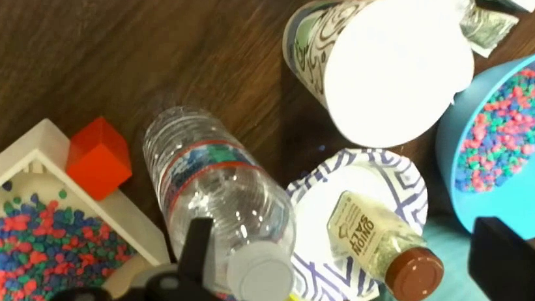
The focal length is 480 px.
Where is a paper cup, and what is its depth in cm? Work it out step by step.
Location: (378, 55)
Edges: (321, 102), (444, 4)
Size in the image = sqrt((444 - 321)**2 + (102 - 4)**2) = 157 px
Actual size ~ 8.4 cm
Distance from the camera = focal length * actual size / size in the image = 480 * 8.4 / 157 = 25.7 cm
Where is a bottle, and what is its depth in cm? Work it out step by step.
Location: (372, 235)
Edges: (333, 209), (437, 287)
Size in the image = sqrt((437 - 333)**2 + (287 - 209)**2) = 130 px
Actual size ~ 11.2 cm
Distance from the camera = focal length * actual size / size in the image = 480 * 11.2 / 130 = 41.4 cm
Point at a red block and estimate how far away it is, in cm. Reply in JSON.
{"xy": [97, 159], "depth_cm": 30.1}
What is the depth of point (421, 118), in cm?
29.3
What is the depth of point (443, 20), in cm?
26.2
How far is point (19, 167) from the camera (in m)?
0.289
